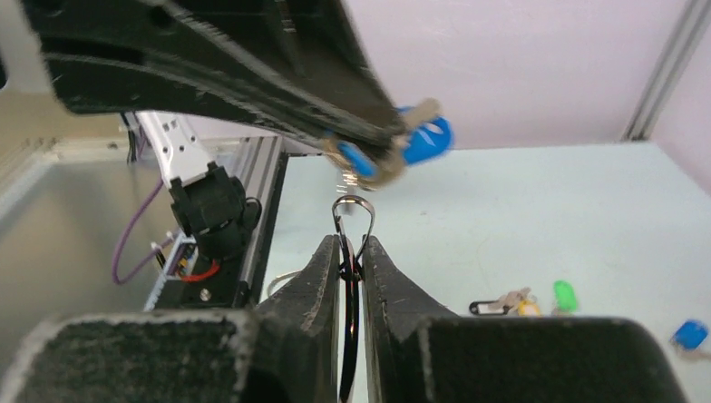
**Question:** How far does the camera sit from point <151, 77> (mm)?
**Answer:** 132

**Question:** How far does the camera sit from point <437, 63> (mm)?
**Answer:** 710

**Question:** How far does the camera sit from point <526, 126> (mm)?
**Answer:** 794

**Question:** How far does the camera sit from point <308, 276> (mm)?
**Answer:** 100

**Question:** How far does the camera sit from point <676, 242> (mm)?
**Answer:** 556

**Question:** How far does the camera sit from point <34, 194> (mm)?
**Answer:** 719

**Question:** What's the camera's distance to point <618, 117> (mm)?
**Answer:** 778

